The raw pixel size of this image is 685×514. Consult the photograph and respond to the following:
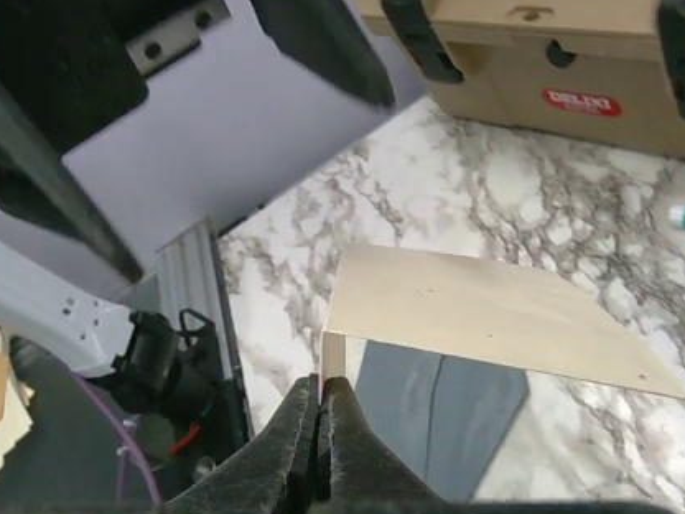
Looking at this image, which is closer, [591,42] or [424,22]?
[591,42]

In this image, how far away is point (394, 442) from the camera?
1.852 ft

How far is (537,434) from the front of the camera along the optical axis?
1.645 feet

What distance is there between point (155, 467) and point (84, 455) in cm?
13.9

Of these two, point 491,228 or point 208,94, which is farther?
point 208,94

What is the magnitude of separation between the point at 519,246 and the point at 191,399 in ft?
1.207

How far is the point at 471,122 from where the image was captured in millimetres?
742

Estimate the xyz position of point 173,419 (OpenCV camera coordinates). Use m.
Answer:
(-0.179, 0.172, 0.675)

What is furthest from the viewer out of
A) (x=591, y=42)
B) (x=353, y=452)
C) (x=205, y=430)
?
(x=205, y=430)

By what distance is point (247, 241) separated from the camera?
2.768ft

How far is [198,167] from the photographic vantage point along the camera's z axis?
0.862 m

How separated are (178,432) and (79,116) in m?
0.552

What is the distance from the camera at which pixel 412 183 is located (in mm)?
737

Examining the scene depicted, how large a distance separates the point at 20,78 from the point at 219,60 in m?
0.606

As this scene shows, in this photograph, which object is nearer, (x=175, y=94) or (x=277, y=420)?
(x=277, y=420)

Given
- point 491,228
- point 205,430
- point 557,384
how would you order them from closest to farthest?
point 557,384, point 491,228, point 205,430

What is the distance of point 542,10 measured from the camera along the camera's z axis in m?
0.491

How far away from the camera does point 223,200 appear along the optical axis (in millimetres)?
904

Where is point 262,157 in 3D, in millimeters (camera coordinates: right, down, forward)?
(-106, -131, 875)

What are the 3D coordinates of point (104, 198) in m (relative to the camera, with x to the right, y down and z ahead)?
(-0.313, -0.076, 0.861)

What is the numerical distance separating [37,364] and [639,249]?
82.3cm

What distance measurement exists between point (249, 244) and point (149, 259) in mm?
191

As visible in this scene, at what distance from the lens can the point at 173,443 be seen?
69.7cm
